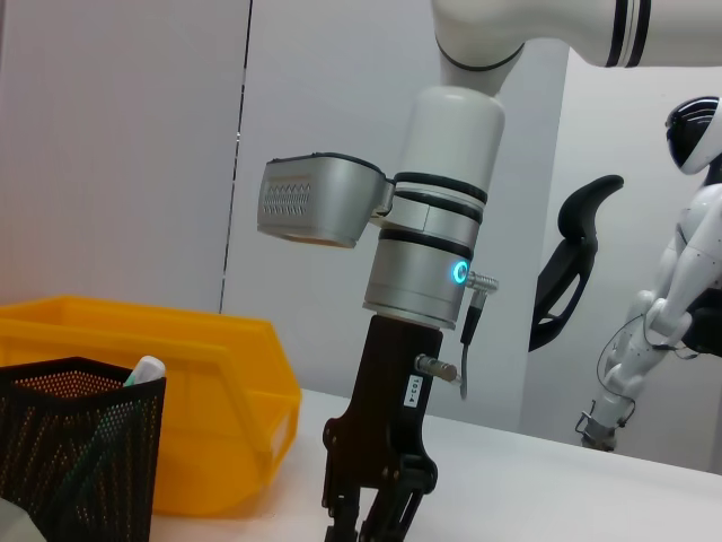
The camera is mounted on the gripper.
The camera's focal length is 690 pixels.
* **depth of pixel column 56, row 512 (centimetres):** 34.4
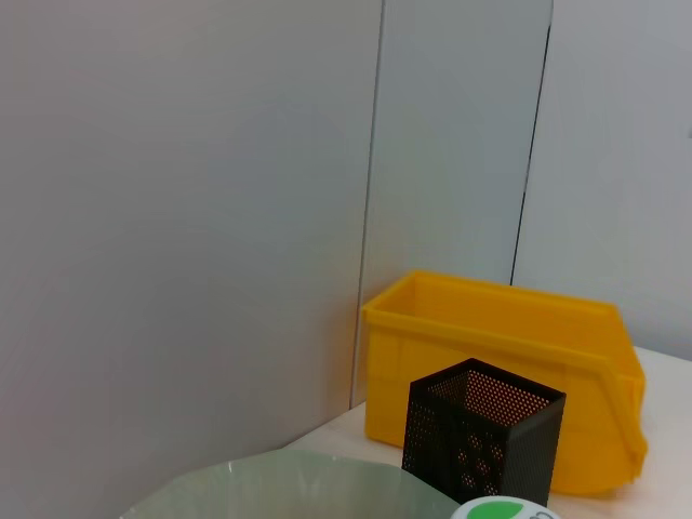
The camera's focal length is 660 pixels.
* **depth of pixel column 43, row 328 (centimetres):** 33.2
